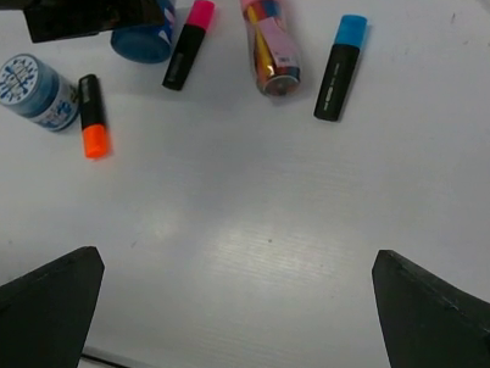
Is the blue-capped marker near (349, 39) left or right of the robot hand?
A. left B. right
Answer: B
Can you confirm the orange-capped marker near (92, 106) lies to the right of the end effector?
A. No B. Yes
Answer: A
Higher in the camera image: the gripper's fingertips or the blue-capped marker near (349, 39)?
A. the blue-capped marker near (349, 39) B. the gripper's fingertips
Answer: A
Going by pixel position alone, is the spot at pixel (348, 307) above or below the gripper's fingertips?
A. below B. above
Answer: A
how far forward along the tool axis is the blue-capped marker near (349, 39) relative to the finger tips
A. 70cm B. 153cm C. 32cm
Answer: C
